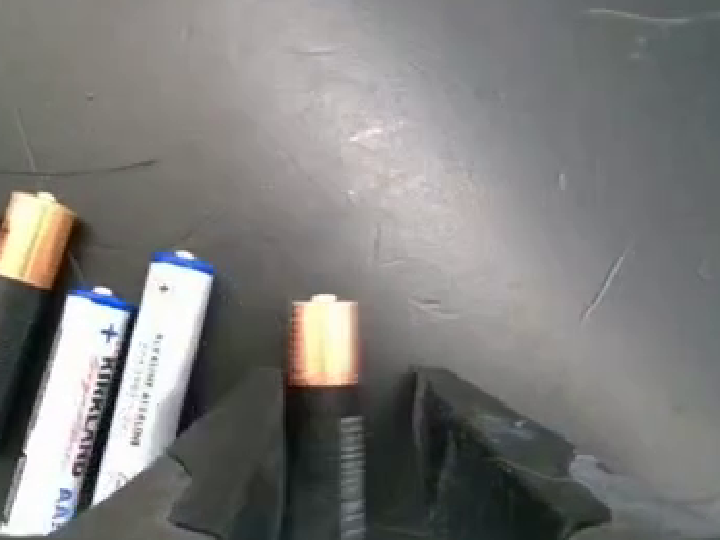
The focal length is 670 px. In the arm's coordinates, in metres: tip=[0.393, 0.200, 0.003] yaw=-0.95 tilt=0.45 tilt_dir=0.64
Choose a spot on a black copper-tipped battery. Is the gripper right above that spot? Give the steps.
Black copper-tipped battery: pixel (323, 416)
Going straight down, the gripper lands at: (347, 398)
Offset right in the image ≈ -0.004 m
Offset up in the image ≈ -0.002 m
Image right, in the arm's axes = (cos(yaw), sin(yaw)) = (cos(-0.95), sin(-0.95)) = (0.582, -0.813)
Image up, in the arm's axes = (-sin(yaw), cos(yaw)) = (0.813, 0.582)
Move = offset right × image right + offset up × image up = -0.004 × (0.582, -0.813) + (-0.002) × (0.813, 0.582) = (-0.004, 0.002) m
Target = tip + move = (0.393, 0.200) + (-0.004, 0.002) = (0.389, 0.202) m
Distance to move = √((-0.004)² + 0.002²) = 0.004 m
Lined up (within 0.02 m)? 0.004 < 0.02, so yes
